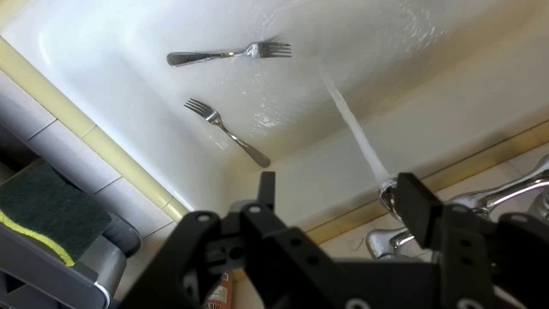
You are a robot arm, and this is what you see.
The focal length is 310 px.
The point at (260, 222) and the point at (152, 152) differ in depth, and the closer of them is the point at (260, 222).
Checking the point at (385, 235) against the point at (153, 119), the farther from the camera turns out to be the point at (153, 119).
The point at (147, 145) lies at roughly 48.9 cm from the camera.
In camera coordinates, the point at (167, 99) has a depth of 56.4 cm.
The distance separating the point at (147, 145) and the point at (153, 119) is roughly 5.7 cm.
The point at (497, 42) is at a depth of 53.9 cm.
